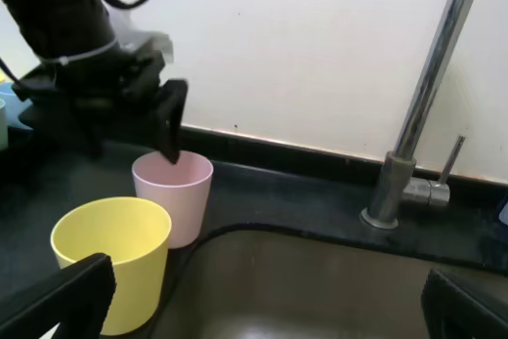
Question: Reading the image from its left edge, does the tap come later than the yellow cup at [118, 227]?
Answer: yes

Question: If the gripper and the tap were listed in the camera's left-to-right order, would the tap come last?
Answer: yes

